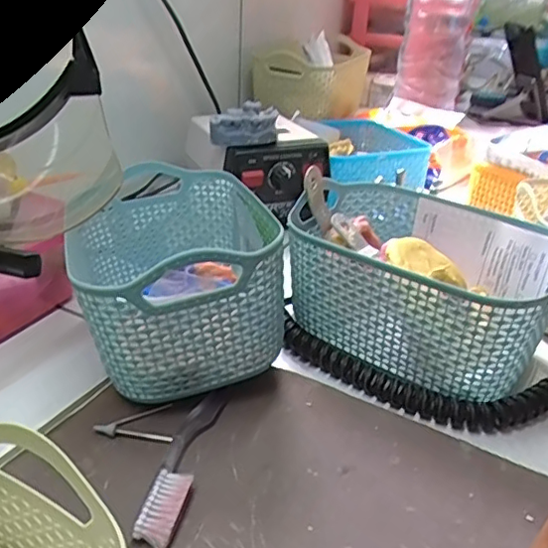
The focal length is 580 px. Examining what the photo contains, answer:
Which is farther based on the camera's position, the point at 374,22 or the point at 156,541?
the point at 374,22

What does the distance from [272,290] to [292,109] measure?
44.8 cm

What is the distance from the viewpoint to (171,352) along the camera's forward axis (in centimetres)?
30.4

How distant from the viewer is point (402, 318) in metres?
0.334

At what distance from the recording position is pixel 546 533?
7.03 inches

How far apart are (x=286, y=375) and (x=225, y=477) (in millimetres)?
85

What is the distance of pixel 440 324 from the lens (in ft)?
1.049

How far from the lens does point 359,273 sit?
0.339 metres

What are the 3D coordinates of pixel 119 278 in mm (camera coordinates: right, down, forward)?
(-116, 3, 436)

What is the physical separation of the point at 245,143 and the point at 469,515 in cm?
34.2

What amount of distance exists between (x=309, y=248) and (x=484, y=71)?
108.9 centimetres

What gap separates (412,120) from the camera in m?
0.709

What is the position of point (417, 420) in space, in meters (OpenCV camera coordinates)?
(0.083, 0.084, 0.335)

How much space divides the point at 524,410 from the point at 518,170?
0.274m

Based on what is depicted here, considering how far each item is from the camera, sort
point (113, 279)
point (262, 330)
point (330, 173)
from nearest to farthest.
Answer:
point (262, 330), point (113, 279), point (330, 173)

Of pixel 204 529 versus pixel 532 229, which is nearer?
pixel 204 529

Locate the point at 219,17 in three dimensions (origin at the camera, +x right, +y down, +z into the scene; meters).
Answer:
(-0.066, -0.313, 0.707)

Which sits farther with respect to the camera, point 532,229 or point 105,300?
point 532,229

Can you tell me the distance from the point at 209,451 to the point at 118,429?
0.051 metres

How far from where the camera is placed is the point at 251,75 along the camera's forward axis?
2.368 ft

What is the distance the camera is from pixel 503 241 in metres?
0.391

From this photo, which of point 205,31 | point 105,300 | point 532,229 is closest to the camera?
point 105,300

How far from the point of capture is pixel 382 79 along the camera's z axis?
0.880 meters
